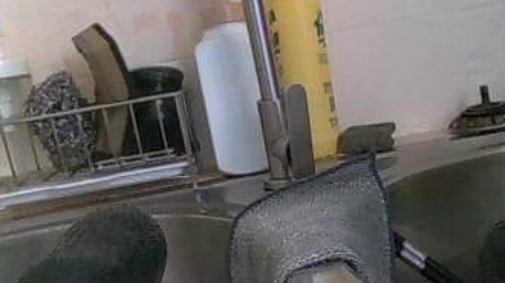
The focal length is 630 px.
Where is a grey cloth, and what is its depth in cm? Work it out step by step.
Position in the image: (329, 216)
Edges: (230, 265), (389, 226)
Apparent size = √((389 - 230)² + (265 - 226)²) = 164 px
True size ≈ 11.6 cm
Depth = focal length × true size / apparent size = 630 × 11.6 / 164 = 44.6 cm
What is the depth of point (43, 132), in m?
0.530
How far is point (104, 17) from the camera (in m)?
0.575
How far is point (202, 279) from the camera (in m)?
0.478
